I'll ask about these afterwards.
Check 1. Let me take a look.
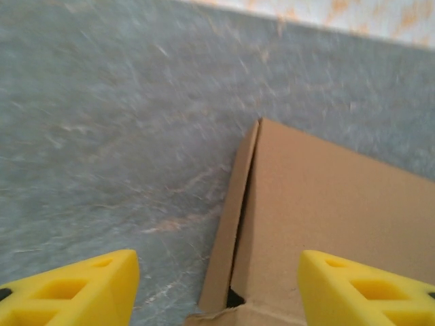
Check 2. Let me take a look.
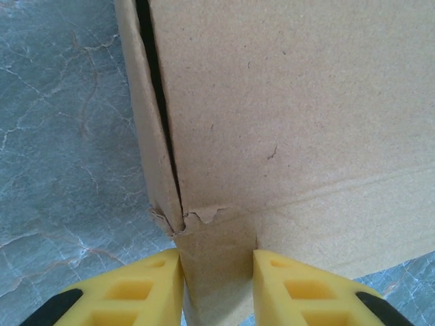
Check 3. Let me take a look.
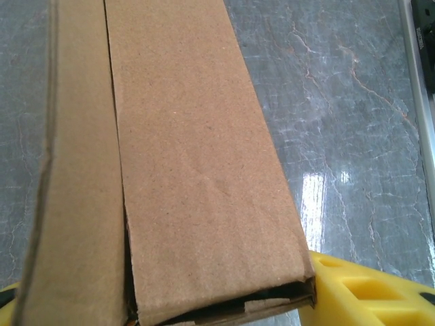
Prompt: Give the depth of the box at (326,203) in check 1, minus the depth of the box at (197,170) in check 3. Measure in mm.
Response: 133

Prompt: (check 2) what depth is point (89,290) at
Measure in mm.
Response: 64

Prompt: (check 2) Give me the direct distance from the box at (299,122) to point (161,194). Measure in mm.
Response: 49

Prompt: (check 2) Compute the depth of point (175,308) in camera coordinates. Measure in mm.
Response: 77

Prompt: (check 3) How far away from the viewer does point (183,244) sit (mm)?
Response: 71

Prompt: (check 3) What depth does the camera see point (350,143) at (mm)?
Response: 304

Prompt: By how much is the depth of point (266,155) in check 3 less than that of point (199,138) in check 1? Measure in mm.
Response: 197

